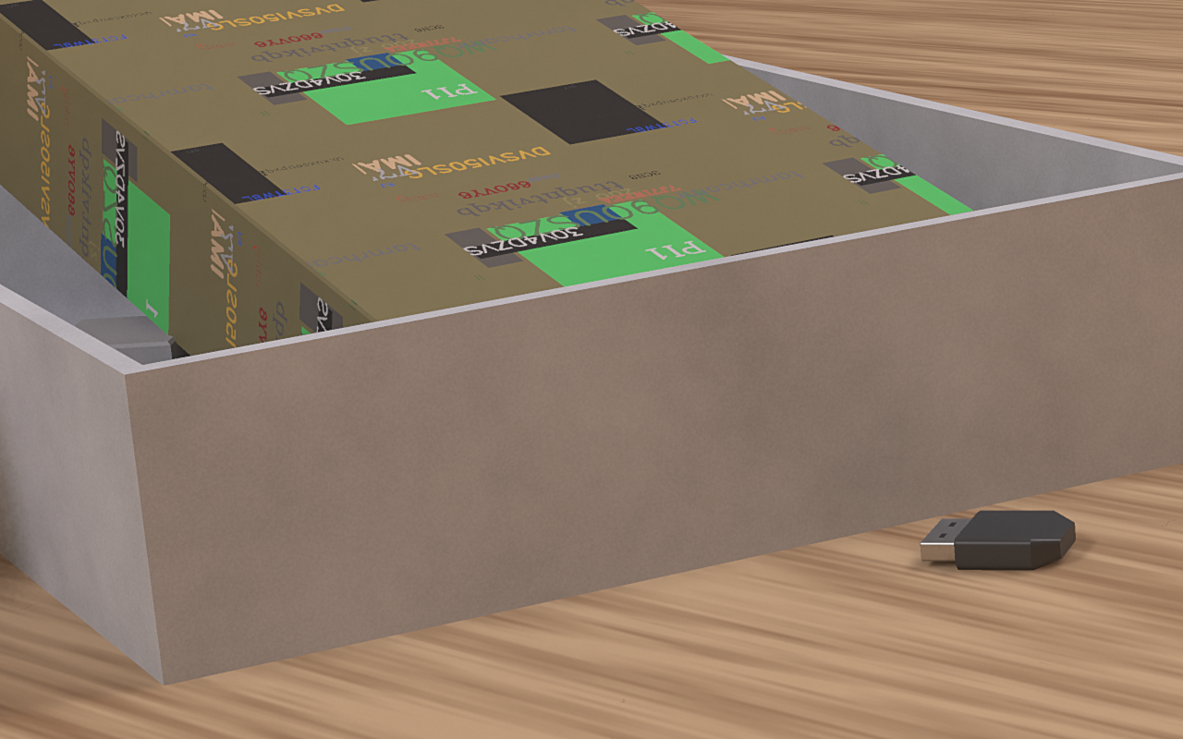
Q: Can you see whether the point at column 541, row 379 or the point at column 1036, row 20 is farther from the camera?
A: The point at column 1036, row 20.
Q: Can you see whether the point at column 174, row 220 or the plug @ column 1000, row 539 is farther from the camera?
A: The point at column 174, row 220.
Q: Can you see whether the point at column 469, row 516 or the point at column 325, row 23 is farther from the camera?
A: The point at column 325, row 23.
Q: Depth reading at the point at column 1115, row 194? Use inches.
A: About 38.5 inches.
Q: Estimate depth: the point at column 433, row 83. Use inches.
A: About 44.0 inches.
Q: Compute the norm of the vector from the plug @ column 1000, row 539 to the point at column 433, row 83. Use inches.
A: About 10.8 inches.
